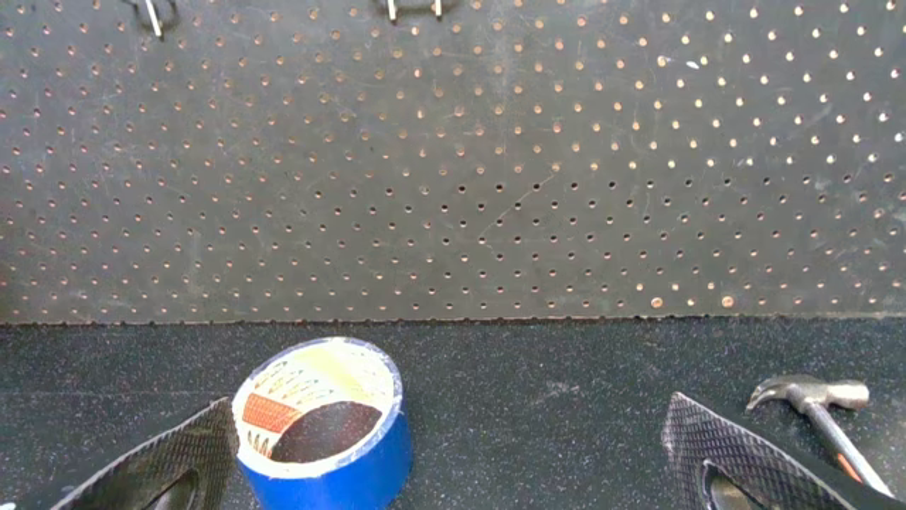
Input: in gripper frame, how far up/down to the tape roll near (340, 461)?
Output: 0.104 meters down.
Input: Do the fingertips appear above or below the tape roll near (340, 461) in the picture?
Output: Above.
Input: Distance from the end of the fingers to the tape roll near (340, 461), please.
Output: Approx. 0.132 meters.
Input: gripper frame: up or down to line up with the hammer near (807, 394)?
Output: Down.
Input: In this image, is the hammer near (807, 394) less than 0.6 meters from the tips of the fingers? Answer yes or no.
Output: Yes.
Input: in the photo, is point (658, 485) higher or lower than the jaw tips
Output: Lower.
